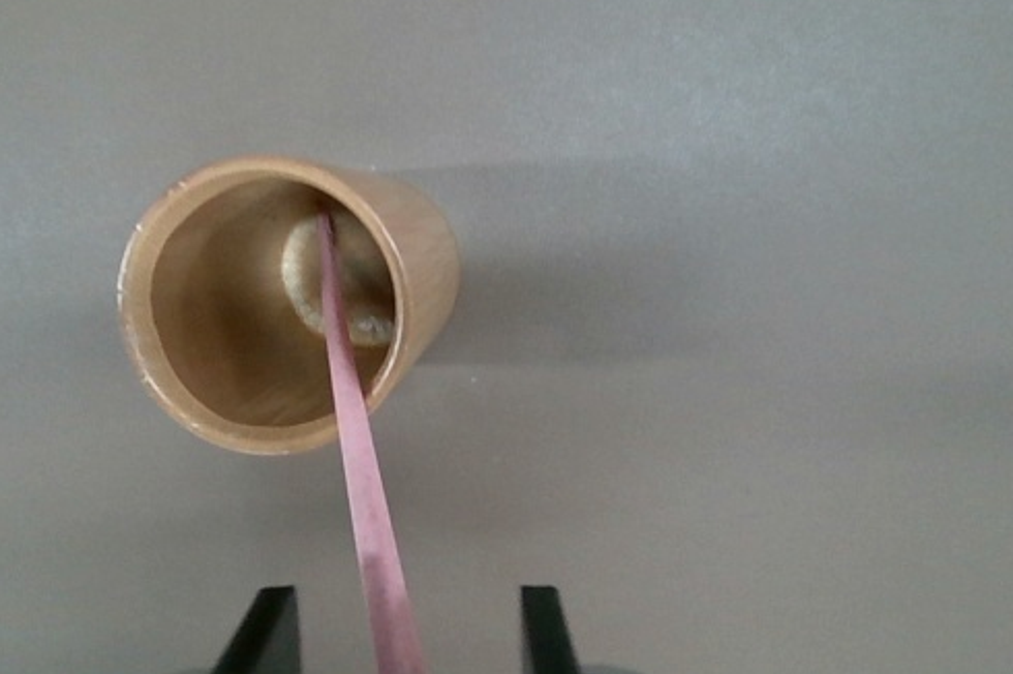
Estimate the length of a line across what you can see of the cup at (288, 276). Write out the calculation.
Real size ~ 7.5 cm
Edges: (261, 452), (307, 162)
Size in pixels = sqrt((307 - 261)**2 + (452 - 162)**2) = 294 px
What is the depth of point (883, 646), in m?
0.341
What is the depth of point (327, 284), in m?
0.265
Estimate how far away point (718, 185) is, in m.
0.315
